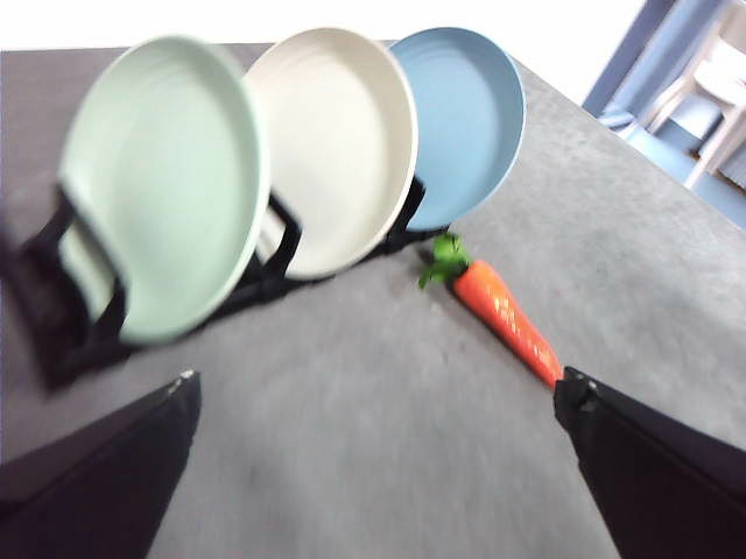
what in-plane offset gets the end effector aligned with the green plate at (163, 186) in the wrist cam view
15.7 cm to the left, 0.1 cm up.

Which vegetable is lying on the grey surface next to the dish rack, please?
The carrot

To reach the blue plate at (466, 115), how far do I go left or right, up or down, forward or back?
8.5 cm to the right, 4.1 cm up, 43.6 cm forward.

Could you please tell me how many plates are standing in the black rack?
Three plates

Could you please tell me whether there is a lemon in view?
No, there is no lemon in view.

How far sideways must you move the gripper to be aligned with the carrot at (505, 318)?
11.4 cm to the right.

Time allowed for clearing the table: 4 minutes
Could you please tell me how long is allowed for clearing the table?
4 minutes

